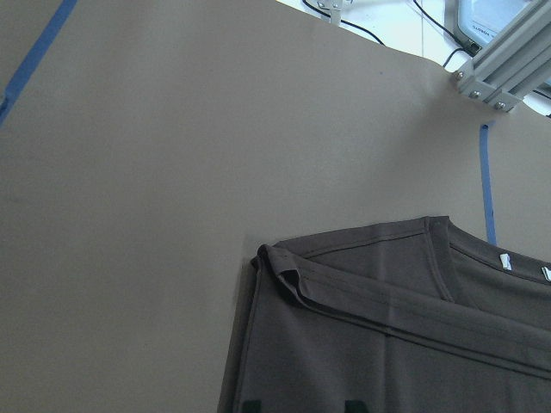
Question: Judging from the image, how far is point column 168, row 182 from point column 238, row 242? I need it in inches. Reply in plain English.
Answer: Taking depth into account, point column 168, row 182 and point column 238, row 242 are 2.6 inches apart.

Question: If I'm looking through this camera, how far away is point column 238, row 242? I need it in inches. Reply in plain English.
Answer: The estimated depth of point column 238, row 242 from the camera is 11.1 inches.

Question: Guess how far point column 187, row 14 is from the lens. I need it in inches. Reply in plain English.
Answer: Along the camera's viewing axis, point column 187, row 14 is 13.8 inches out.

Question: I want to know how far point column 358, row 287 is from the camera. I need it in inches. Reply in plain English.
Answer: The scene depth at point column 358, row 287 is 11.7 inches.

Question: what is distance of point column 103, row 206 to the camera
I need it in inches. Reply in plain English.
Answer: The scene depth at point column 103, row 206 is 10.3 inches.

